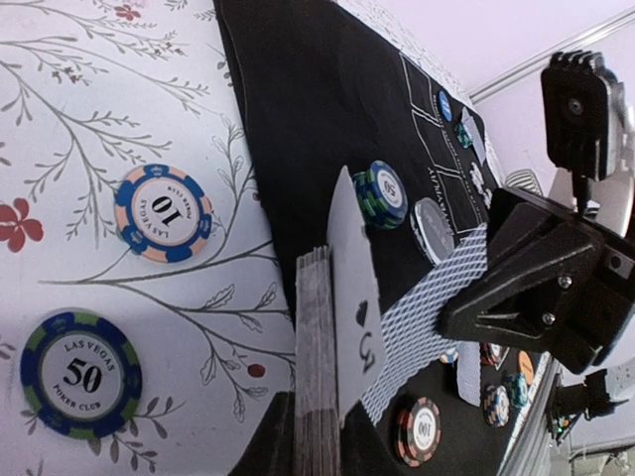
Query: Distance, please: fingertips to the card located at (355, 293). Reply in plain English.
Result: About 0.041 m from the card located at (355, 293).
Query: To grab the flowery table cover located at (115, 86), do I steer left or right? Reply in plain English.
Result: It's left for the flowery table cover.
Query: I'd like to know the vertical offset, gripper frame, from my fingers' line to the flowery table cover. Reply in plain English.
Result: Roughly 0.093 m up.
Query: How far does the hand need to go straight ahead to be even with the flowery table cover? Reply in plain English.
Result: Roughly 0.073 m.
